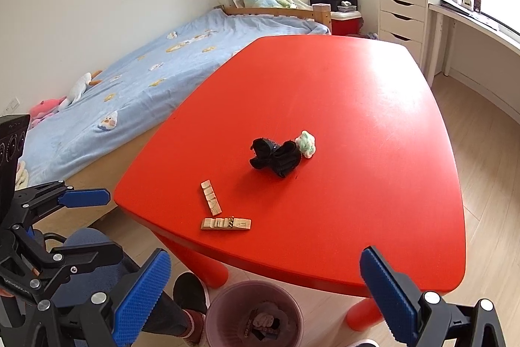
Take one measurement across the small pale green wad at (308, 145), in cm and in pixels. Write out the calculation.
True size ≈ 3.3 cm
Edges: (301, 133), (313, 154)
Apparent size = √((313 − 301)² + (154 − 133)²) = 24 px
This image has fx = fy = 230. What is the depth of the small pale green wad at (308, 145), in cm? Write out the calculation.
Distance = focal length × true size ÷ apparent size = 230 × 3.3 ÷ 24 = 31.6 cm
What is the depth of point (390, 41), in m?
1.101
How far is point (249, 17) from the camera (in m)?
1.126
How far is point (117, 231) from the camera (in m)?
0.883
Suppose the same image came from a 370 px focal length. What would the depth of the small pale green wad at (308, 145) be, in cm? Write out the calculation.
Distance = focal length × true size ÷ apparent size = 370 × 3.3 ÷ 24 = 50.9 cm
